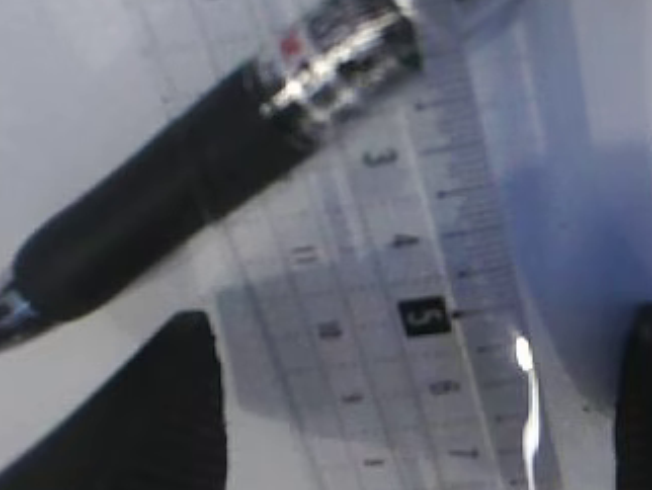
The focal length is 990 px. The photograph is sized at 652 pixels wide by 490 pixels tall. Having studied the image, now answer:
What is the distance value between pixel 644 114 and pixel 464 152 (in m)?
0.021

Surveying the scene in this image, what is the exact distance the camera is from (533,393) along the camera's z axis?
0.114 m

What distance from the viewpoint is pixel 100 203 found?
0.359 feet

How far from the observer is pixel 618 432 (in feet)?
0.388

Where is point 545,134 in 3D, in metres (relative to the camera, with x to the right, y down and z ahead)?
(0.024, -0.012, 0.105)

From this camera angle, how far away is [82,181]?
118 millimetres

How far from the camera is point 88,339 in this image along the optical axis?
5.21 inches

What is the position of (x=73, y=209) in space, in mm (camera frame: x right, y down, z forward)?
(-27, -4, 113)

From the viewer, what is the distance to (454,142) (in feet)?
0.314

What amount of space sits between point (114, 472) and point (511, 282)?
0.043 m

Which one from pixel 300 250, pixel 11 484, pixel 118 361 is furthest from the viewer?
pixel 118 361

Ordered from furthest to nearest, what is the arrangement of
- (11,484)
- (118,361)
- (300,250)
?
(118,361), (300,250), (11,484)

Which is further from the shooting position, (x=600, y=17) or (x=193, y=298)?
(x=193, y=298)

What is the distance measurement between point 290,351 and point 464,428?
0.072ft

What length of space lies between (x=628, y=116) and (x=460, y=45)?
23 mm

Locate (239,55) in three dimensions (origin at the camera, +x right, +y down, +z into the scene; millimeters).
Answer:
(-8, -18, 95)

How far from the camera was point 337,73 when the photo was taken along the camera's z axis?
3.65 inches

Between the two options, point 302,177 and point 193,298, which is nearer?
point 302,177

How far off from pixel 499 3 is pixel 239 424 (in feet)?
0.229

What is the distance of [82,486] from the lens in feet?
0.279

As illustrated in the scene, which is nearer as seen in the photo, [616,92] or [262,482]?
[616,92]

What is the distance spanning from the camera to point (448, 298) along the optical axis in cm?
10.7
